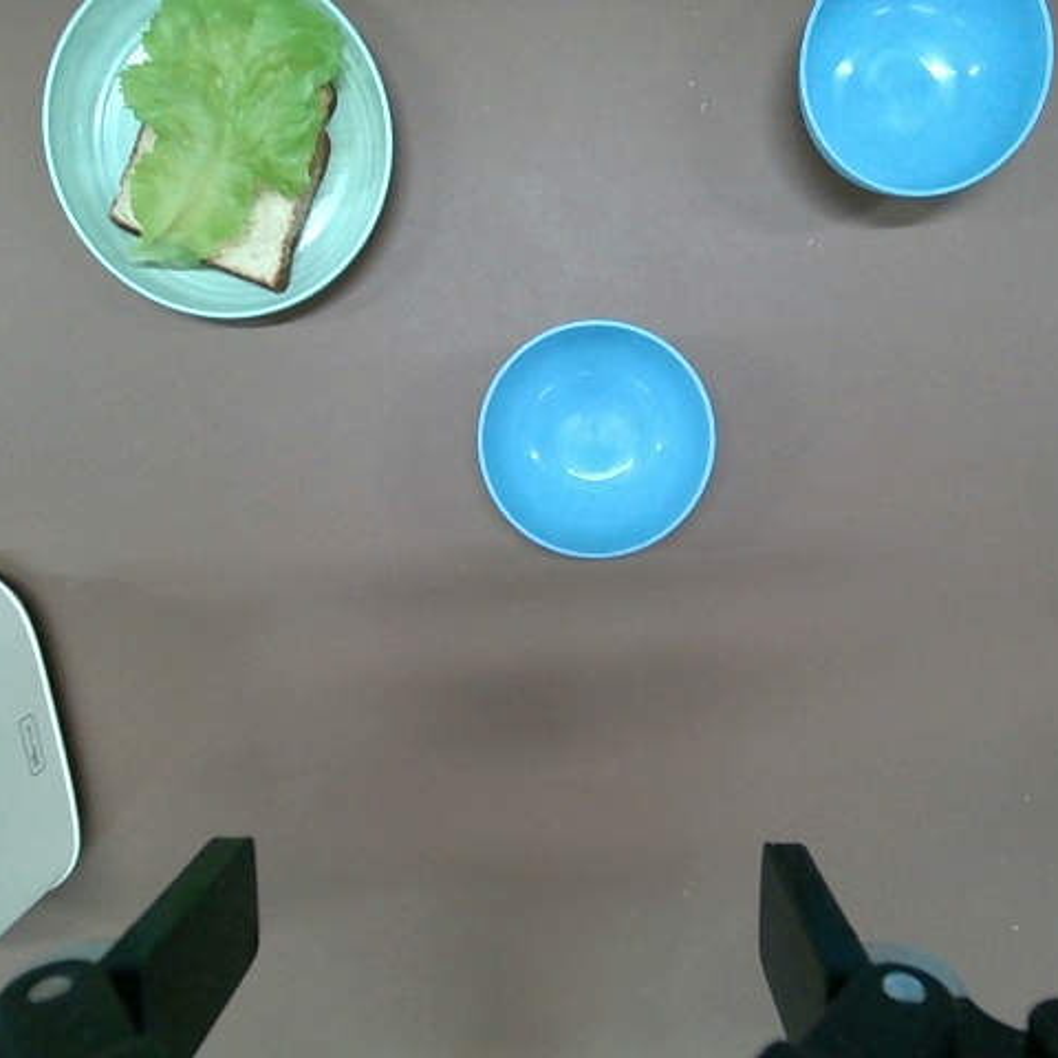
Q1. can you tell me if the blue bowl at (596,430) is down or up from the pale mint-green bowl at (87,122) in the picture?
A1. down

Q2. In the wrist camera image, does the blue bowl at (596,430) need to be moved right or left to be at the pale mint-green bowl at (87,122)?
A2. left

Q3. Is the blue bowl at (596,430) less broad than 10 in? Answer yes or no.
A3. Yes

